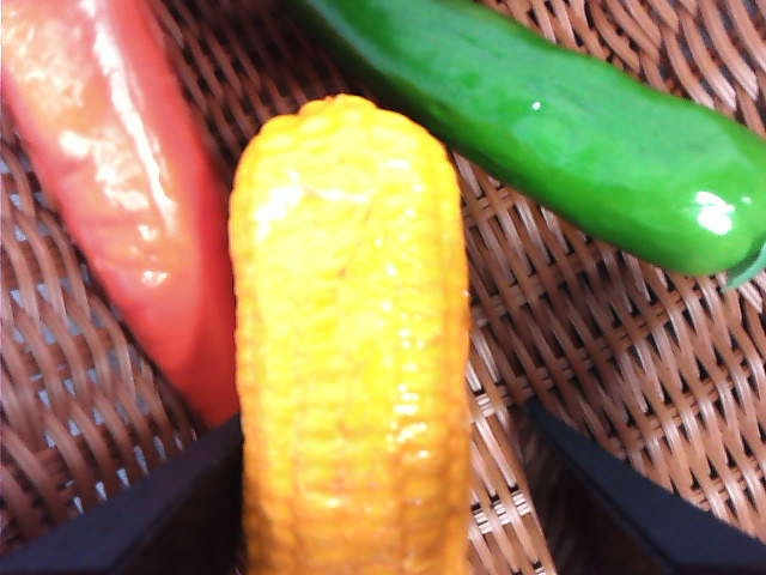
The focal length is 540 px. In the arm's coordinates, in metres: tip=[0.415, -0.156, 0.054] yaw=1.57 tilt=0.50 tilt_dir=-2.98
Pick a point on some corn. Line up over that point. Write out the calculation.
Corn: pixel (352, 347)
Going straight down, the gripper lands at: (396, 418)
Error right in the picture ≈ -0.004 m
Error up in the picture ≈ 0.015 m
Picture right, in the arm's axes = (cos(yaw), sin(yaw)) = (cos(1.57), sin(1.57)) = (0.001, 1.000)
Picture up, in the arm's axes = (-sin(yaw), cos(yaw)) = (-1.000, 0.001)
Move = error right * picture right + error up * picture up = -0.004 * (0.001, 1.000) + 0.015 * (-1.000, 0.001) = (-0.015, -0.004) m
New position = tip + move = (0.415, -0.156) + (-0.015, -0.004) = (0.400, -0.160) m
Distance to move = sqrt((-0.015)^2 + (-0.004)^2) = 0.016 m
Already lined up (within 0.02 m)? 0.016 < 0.02, so yes
